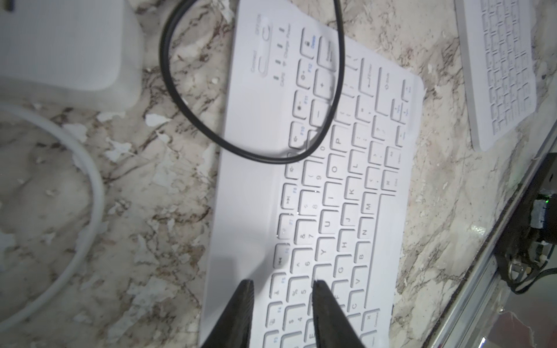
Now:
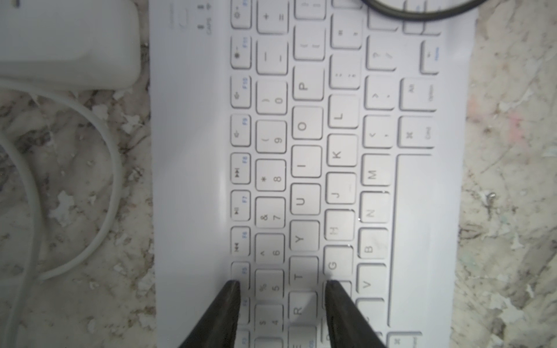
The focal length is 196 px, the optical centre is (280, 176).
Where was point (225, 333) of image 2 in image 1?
on the gripper
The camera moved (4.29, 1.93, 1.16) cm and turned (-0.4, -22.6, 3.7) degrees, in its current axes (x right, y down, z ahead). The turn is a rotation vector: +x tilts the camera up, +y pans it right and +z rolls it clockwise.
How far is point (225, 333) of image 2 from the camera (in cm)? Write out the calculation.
Same point in image 1: it moves with the camera, so can't triangulate
Estimated depth ≈ 7.3 cm
